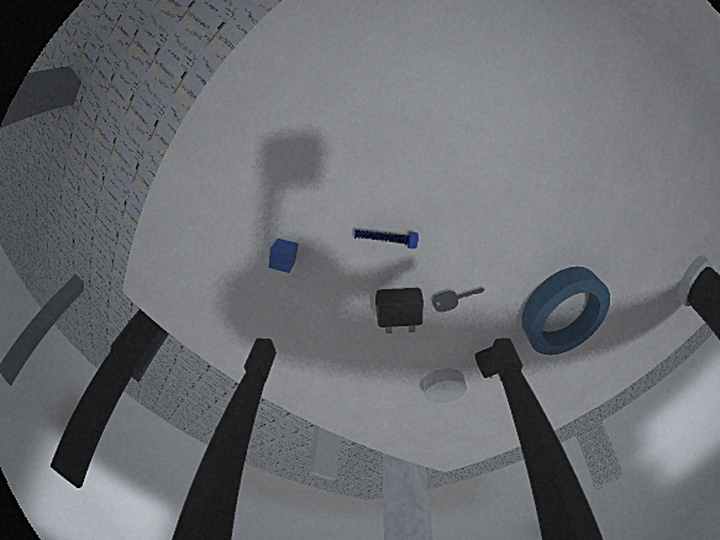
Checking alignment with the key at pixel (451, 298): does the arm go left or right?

Going by the photo, right.

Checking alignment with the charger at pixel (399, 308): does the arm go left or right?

Going by the photo, right.

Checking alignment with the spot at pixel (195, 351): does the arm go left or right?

Going by the photo, left.

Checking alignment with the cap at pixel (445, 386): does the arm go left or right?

Going by the photo, right.

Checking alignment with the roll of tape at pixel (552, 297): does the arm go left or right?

Going by the photo, right.

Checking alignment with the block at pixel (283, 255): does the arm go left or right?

Going by the photo, left.

